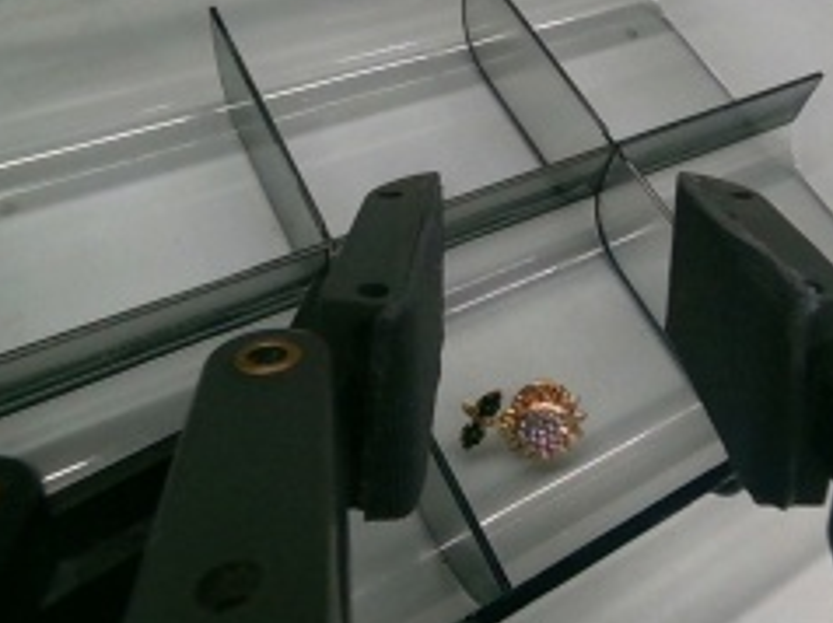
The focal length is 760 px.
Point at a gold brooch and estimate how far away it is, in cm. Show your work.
Pixel: (540, 418)
Opposite edges: (470, 420), (582, 420)
Span in pixels = 582 - 470 = 112 px
True span ≈ 2.0 cm
Depth = focal length * true span / span in pixels = 760 * 2.0 / 112 = 13.6 cm
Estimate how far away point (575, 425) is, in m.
0.135
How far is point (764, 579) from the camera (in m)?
0.134
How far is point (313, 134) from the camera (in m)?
0.165
